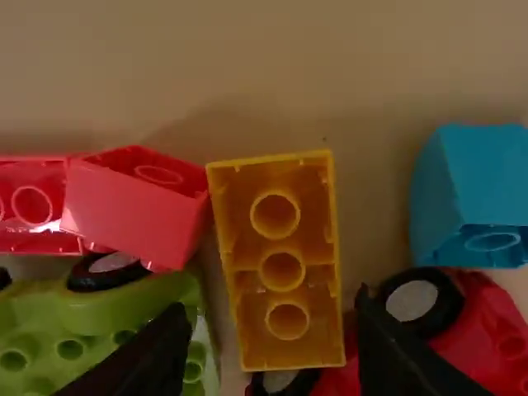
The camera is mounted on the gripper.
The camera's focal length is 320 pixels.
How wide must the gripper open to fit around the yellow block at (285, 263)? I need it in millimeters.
In reality, the yellow block at (285, 263) is 32mm wide.

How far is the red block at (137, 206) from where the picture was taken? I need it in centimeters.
In this image, the depth of the red block at (137, 206) is roughly 7.7cm.

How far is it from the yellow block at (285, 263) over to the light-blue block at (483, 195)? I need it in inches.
As the crow flies, the yellow block at (285, 263) to the light-blue block at (483, 195) is 2.1in.

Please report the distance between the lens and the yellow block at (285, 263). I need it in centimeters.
In this image, the depth of the yellow block at (285, 263) is roughly 9.4cm.

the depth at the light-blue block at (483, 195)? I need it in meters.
From the viewpoint of this photo, the light-blue block at (483, 195) is 0.077m away.

